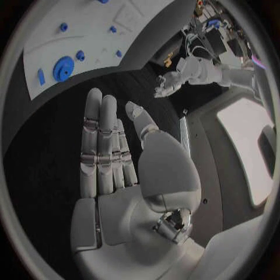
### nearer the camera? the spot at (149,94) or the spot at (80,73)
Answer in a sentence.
Weighing the spot at (149,94) against the spot at (80,73) for camera distance, the nearer is the spot at (80,73).

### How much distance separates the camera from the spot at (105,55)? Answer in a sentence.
Seen from the camera, the spot at (105,55) lies at a depth of 21.3 cm.

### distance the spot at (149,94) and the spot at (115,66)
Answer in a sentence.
The distance separating the spot at (149,94) and the spot at (115,66) is roughly 129.1 cm.

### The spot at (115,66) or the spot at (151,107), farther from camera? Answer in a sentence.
Comparing the spot at (151,107) and the spot at (115,66), the more distant object is the spot at (151,107).

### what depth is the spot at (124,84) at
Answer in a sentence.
The spot at (124,84) appears at a camera distance of 105.2 cm.

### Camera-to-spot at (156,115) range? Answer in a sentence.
In this image, the depth of the spot at (156,115) is roughly 147.3 cm.

